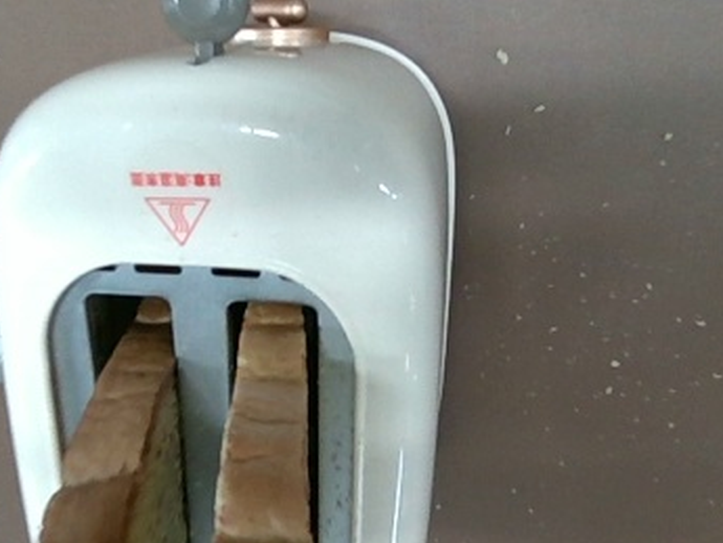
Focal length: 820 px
Operator: Between point (105, 298) and point (564, 305), which is further from where the shot was taken?
A) point (105, 298) B) point (564, 305)
Robot: B
Operator: Determine whether point (715, 326) is positioned farther from the camera than point (411, 365).
A) Yes B) No
Robot: A
Operator: Please tell me the depth of point (577, 523) as seen from the camera.
A) 16.1 inches B) 2.0 inches C) 4.0 inches D) 8.0 inches
Robot: A
Operator: Could you estimate how far point (592, 361) is from the camera?
A) 15.0 inches B) 31.7 inches
Robot: A
Operator: Please tell me the depth of point (558, 537) as seen from the camera.
A) 32.5 inches B) 16.2 inches C) 8.1 inches D) 65.0 inches
Robot: B
